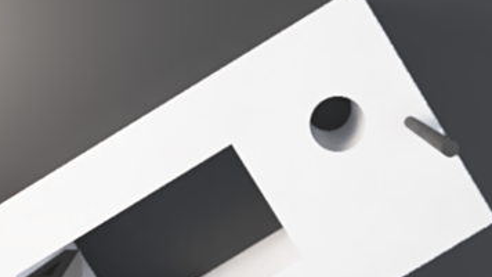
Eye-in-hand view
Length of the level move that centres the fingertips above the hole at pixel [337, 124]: 2.6 cm
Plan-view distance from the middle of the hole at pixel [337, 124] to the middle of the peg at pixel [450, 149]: 2.7 cm
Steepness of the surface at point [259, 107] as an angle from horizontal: 0 degrees
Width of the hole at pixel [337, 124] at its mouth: 2.2 cm
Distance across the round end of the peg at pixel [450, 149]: 0.5 cm
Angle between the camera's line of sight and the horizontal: 81 degrees
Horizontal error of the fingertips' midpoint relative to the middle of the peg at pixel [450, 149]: 4.9 cm
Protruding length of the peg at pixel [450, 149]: 6.4 cm
